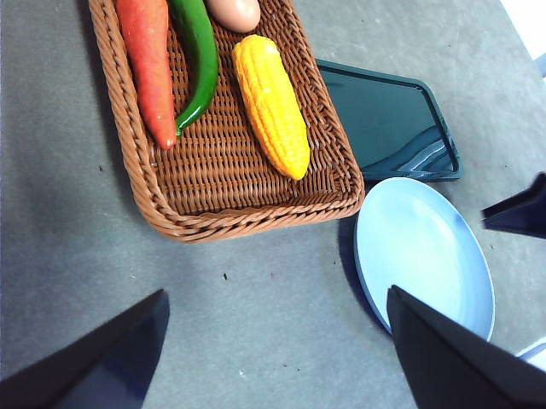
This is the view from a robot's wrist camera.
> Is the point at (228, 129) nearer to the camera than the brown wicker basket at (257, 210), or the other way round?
the brown wicker basket at (257, 210)
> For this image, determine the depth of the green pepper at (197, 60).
13.5 inches
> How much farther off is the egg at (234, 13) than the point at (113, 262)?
4.3 inches
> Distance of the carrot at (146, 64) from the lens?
11.9 inches
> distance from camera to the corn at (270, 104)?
13.4 inches
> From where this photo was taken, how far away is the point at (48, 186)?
10.7 inches
